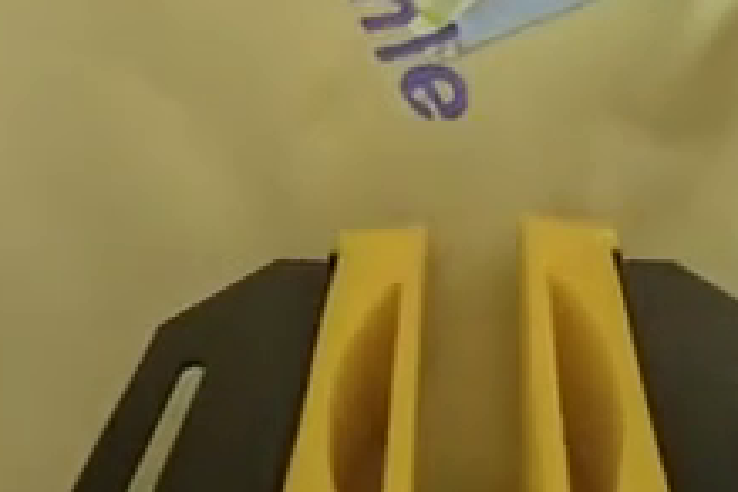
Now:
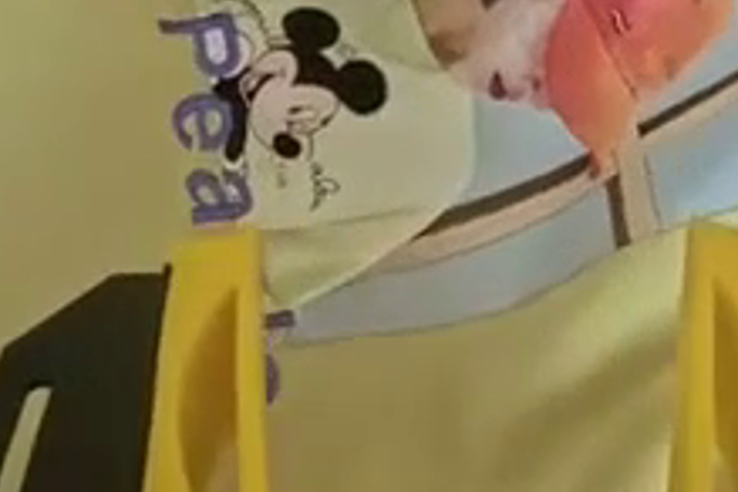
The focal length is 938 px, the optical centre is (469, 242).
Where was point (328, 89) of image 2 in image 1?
out of view
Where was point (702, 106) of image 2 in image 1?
out of view
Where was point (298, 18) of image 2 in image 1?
out of view
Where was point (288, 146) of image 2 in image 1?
out of view
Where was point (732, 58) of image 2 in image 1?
out of view
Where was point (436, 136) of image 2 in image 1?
out of view
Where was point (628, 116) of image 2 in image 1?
out of view
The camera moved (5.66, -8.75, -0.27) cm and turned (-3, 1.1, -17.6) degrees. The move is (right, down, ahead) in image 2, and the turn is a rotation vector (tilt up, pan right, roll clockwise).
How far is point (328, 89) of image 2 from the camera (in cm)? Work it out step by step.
Same point in image 1: out of view, so can't triangulate
Depth by eye ≈ 25.8 cm
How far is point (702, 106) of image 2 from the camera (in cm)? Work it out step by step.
Same point in image 1: out of view, so can't triangulate
Depth by eye ≈ 24.7 cm
